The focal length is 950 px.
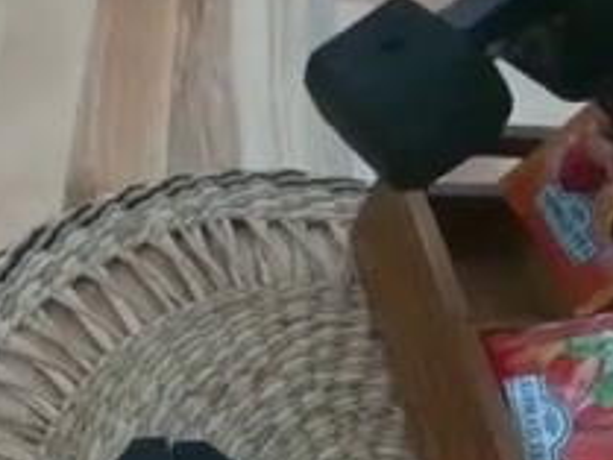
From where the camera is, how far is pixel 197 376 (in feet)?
1.172

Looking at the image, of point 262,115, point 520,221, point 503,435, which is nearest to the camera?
point 503,435

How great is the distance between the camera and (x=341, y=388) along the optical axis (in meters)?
0.373

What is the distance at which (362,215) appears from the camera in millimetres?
411

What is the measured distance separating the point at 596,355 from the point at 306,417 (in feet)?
0.325

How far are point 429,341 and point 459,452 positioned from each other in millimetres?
44

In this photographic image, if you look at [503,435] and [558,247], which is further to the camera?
[558,247]

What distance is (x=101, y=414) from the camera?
0.334m

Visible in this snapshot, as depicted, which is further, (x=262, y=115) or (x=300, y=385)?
(x=262, y=115)

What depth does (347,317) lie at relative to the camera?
0.398 metres

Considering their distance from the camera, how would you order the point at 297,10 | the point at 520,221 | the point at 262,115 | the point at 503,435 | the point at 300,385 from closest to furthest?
the point at 503,435 < the point at 300,385 < the point at 520,221 < the point at 262,115 < the point at 297,10

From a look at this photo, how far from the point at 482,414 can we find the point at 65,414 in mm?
141

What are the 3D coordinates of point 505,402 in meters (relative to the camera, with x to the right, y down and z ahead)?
(0.064, 0.058, 0.335)

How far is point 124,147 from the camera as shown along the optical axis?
17.06 inches

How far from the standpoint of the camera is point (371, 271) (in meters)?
0.402

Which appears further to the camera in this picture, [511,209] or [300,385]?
[511,209]

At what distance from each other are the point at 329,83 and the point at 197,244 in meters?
0.124

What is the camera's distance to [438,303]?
0.356 m

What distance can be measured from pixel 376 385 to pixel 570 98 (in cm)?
12.8

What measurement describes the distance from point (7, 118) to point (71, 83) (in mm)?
42

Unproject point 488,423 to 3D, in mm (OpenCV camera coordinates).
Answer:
(56, 62, 321)

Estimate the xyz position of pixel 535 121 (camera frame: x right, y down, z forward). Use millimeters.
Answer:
(110, -53, 526)

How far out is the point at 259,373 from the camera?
36.7 cm
